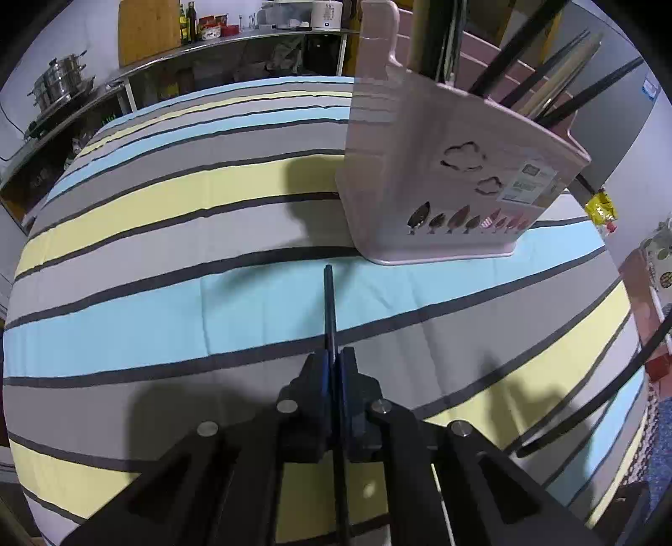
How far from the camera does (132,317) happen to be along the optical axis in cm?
11.7

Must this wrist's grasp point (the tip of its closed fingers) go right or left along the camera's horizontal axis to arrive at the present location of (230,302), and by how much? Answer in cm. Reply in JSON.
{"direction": "left", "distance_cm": 5.4}

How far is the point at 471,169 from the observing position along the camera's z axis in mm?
98

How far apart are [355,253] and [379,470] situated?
0.122 meters

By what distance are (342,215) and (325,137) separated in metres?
0.101

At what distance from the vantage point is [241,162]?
183 mm

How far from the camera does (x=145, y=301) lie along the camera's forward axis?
4.84 inches

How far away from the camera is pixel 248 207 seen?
16.2 cm

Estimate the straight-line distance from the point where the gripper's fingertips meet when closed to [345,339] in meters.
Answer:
0.011

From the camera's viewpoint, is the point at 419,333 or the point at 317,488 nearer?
the point at 317,488

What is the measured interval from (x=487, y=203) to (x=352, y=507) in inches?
6.89

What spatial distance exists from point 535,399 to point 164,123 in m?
0.456

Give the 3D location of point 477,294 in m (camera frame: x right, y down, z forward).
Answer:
(0.097, 0.004, 0.153)

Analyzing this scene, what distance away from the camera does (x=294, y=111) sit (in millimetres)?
234

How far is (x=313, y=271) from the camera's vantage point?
0.145m

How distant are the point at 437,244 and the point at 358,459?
0.429 ft

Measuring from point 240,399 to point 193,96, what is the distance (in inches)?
17.68

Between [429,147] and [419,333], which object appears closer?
[429,147]

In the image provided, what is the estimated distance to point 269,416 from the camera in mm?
73

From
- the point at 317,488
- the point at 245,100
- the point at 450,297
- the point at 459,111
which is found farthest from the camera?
the point at 245,100

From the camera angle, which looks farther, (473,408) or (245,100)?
(245,100)

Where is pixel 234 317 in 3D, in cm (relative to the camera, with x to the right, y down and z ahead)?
(-5.0, 1.5, 12.7)

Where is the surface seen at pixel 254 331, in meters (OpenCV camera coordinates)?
(-0.039, 0.021, 0.125)

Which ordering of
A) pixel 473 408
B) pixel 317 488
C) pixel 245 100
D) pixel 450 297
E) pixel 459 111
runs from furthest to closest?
pixel 245 100
pixel 450 297
pixel 473 408
pixel 317 488
pixel 459 111

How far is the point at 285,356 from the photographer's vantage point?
0.401 ft

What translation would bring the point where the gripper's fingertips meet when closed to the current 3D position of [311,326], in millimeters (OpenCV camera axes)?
(-10, -16, 0)

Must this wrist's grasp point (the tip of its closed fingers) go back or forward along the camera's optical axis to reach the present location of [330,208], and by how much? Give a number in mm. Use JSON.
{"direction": "forward", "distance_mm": 40}
